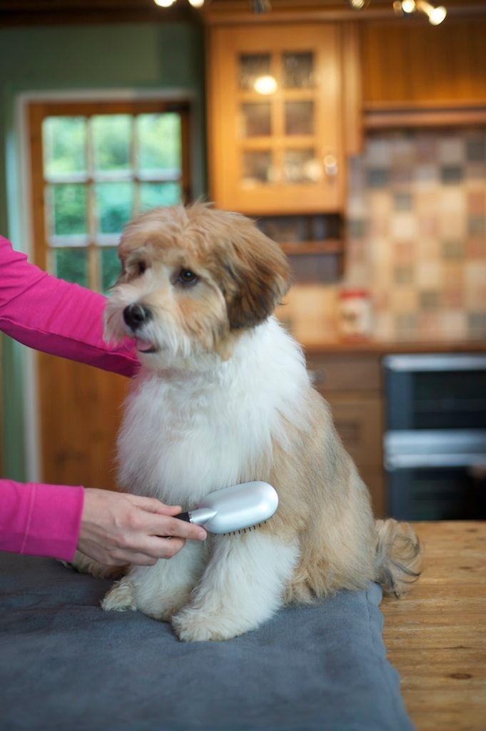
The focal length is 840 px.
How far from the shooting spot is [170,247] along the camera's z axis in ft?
4.12

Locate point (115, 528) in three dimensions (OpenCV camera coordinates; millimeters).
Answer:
(-184, 235, 1205)

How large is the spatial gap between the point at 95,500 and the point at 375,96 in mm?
3498

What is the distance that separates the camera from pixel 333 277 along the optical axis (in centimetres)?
459

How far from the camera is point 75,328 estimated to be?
5.39 feet

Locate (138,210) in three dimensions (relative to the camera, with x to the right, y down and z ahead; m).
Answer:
(-0.59, -0.87, 4.67)

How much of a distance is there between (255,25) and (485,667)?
11.8ft

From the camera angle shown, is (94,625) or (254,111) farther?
(254,111)

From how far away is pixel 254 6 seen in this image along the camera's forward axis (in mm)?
2334

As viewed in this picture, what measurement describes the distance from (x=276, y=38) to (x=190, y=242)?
10.5 ft

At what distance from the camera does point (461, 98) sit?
13.9ft

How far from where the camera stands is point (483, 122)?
13.9 ft

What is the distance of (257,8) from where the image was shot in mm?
2318

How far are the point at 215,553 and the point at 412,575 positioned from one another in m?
0.40

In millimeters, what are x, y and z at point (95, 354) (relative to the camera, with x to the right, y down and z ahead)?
(-291, -22, 1648)

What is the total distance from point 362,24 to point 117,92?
4.48 ft

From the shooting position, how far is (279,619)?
130cm

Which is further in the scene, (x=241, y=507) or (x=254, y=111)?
(x=254, y=111)

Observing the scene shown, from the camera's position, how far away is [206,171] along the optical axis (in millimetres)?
4578

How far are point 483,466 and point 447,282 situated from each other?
1186 mm

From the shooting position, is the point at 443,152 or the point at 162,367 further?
the point at 443,152
